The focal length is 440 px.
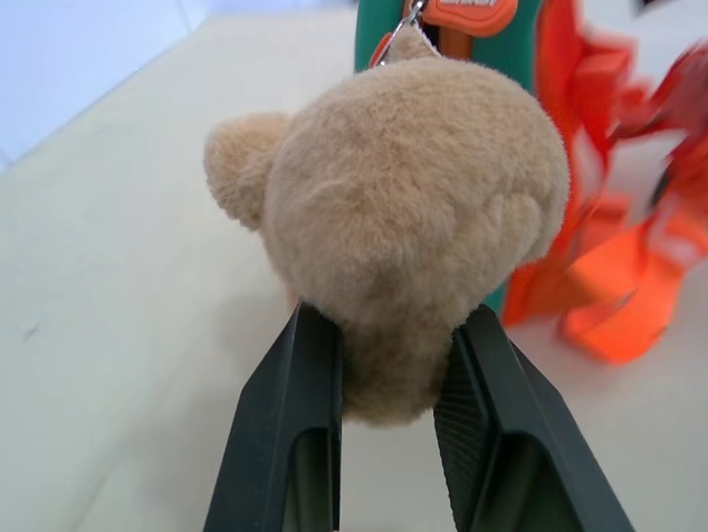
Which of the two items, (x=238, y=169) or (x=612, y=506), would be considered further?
(x=238, y=169)

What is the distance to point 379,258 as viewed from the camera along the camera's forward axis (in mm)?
62

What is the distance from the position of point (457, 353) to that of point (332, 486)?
0.027 meters

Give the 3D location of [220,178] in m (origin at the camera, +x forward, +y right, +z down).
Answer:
(0.103, -0.031, -0.021)

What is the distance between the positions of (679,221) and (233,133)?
21.2 cm

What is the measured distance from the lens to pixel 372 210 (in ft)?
0.207

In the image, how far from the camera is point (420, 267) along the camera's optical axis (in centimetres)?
6.4

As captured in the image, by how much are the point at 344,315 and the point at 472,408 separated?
0.023m

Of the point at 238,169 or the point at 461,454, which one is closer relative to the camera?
the point at 461,454

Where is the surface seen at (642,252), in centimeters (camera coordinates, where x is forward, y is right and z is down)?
(20.6, 13.6, -0.7)

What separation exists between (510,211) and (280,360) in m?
0.042

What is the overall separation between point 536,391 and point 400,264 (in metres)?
0.027

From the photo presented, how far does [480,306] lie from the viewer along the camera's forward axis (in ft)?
0.248

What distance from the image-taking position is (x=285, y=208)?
0.072 meters

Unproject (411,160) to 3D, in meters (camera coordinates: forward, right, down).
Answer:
(0.064, 0.008, -0.015)

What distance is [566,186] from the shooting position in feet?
0.254

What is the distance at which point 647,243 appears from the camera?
0.208 meters

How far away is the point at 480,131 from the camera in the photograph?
0.066 meters

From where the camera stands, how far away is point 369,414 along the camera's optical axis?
3.02 inches
